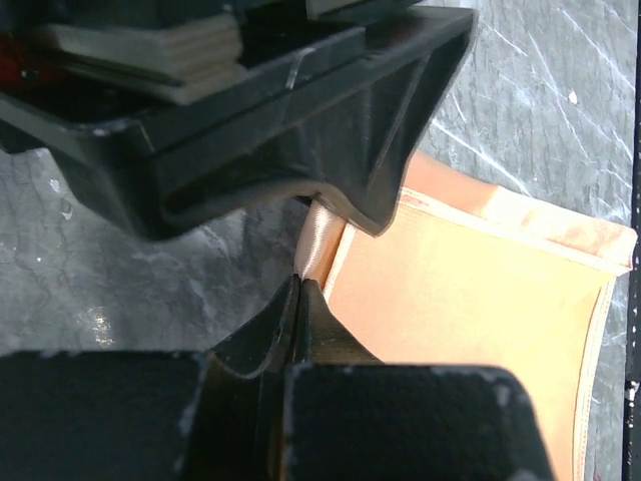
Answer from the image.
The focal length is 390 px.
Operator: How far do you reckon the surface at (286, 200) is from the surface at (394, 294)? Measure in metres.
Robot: 0.073m
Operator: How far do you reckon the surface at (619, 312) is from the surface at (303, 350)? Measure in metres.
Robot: 0.306m
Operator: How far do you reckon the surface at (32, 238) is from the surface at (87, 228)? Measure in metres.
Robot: 0.018m
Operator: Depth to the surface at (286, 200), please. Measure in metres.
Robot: 0.181m
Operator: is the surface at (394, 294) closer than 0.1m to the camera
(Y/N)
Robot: N
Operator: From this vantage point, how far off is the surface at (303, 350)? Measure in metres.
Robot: 0.082m
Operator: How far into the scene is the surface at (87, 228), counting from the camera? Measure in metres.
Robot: 0.148m
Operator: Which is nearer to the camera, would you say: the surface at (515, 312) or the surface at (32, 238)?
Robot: the surface at (32, 238)
